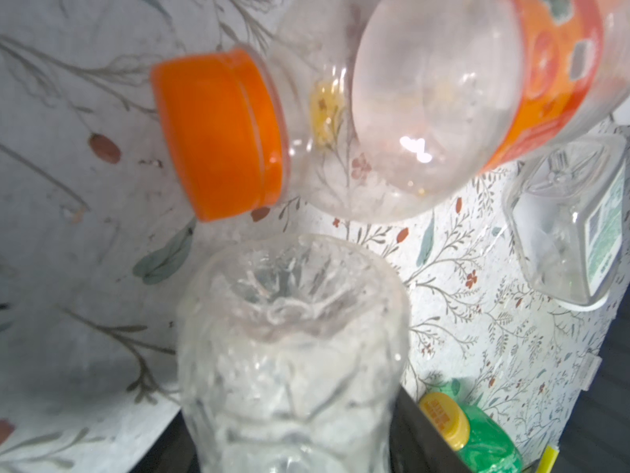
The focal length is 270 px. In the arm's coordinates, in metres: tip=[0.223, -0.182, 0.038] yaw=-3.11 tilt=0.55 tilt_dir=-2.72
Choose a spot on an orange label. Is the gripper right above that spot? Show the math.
Orange label: at (562, 25)
Spot straight below the gripper: (265, 346)
Error right in the picture ≈ 0.054 m
Error up in the picture ≈ 0.102 m
Picture right, in the arm's axes = (cos(yaw), sin(yaw)) = (cos(-3.11), sin(-3.11)) = (-1.000, -0.032)
Picture up, in the arm's axes = (-sin(yaw), cos(yaw)) = (0.032, -1.000)
Move = error right × picture right + error up × picture up = 0.054 × (-1.000, -0.032) + 0.102 × (0.032, -1.000) = (-0.051, -0.104) m
Target = tip + move = (0.223, -0.182) + (-0.051, -0.104) = (0.172, -0.286) m
Distance to move = √((-0.051)² + (-0.104)²) = 0.116 m
Lined up (within 0.02 m)? 0.116 ≥ 0.02, so no
